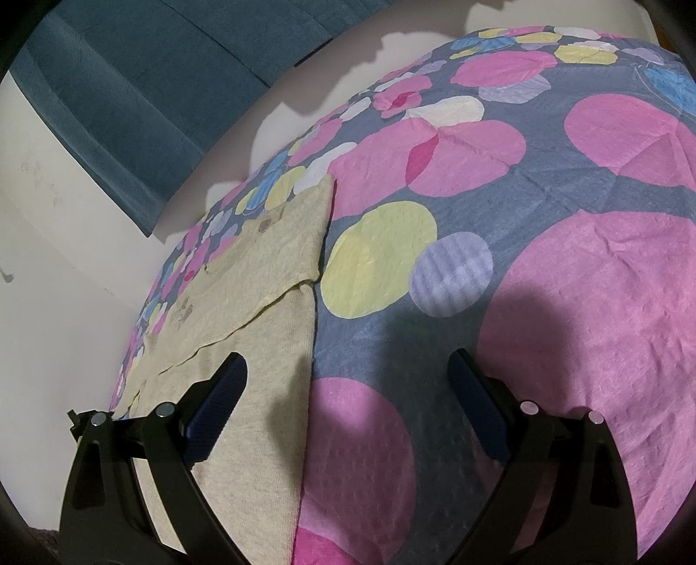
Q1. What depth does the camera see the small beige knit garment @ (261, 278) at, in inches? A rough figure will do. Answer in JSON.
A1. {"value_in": 10}

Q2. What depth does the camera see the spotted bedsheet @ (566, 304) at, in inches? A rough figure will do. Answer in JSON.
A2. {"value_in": 3}

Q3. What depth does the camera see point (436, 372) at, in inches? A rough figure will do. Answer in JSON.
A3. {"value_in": 4}

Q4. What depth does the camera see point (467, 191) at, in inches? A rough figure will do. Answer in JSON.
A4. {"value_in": 6}

